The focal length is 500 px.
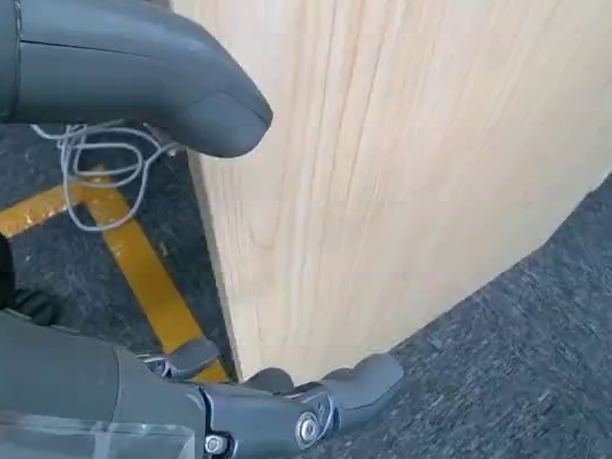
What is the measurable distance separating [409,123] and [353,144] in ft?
0.117

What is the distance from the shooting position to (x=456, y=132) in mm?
290

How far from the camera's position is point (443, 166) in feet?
1.029

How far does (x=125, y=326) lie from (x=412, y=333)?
35.0 centimetres

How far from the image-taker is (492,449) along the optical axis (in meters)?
0.533

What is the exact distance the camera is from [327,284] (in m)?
0.341

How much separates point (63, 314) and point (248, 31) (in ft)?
1.812

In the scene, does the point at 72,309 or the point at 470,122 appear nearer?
the point at 470,122

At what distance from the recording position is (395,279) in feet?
1.364

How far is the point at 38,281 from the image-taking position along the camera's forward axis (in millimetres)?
617

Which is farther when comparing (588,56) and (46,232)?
(46,232)

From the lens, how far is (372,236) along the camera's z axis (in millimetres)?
328

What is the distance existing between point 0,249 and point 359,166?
24.0cm

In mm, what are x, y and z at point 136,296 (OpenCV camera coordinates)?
(-220, 87, 626)

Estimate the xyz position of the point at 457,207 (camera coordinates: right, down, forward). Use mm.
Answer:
(111, -16, 376)

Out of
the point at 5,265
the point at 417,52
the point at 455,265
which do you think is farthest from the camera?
the point at 455,265

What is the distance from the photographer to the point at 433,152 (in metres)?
0.292

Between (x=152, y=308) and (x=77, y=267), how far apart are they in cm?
11.6

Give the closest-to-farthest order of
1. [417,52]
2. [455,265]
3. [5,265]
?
[417,52]
[5,265]
[455,265]

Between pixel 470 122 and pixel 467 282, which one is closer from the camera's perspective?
pixel 470 122

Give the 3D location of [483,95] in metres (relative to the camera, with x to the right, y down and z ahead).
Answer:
(0.096, -0.073, 0.278)

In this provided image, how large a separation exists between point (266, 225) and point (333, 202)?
4.2cm

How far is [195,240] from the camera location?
2.203ft
